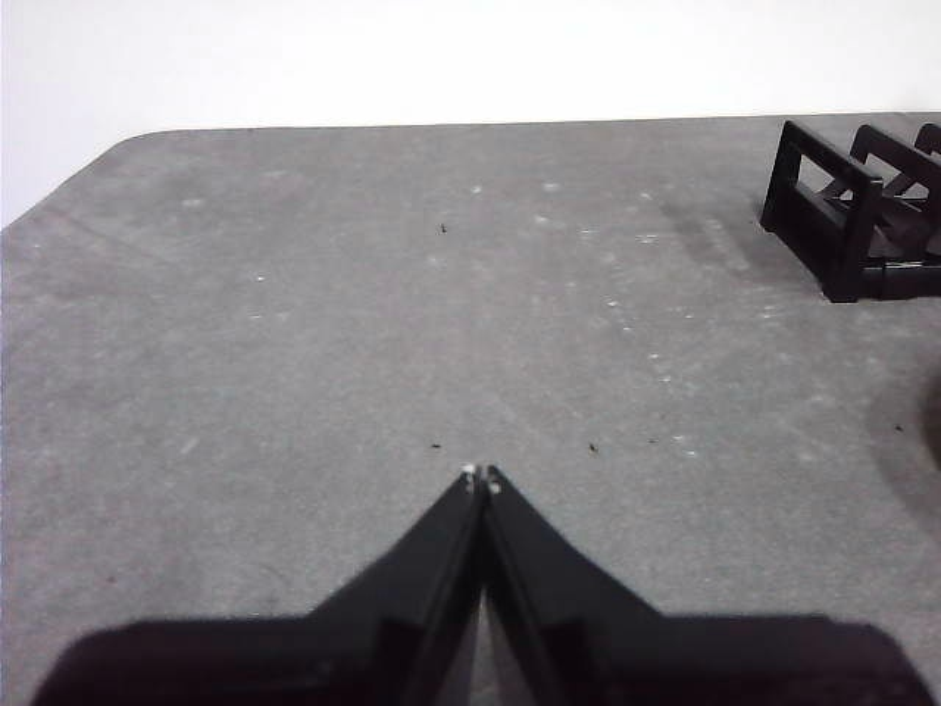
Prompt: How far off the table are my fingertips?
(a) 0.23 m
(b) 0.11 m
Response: (b)

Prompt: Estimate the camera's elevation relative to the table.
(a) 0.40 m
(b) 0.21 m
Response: (b)

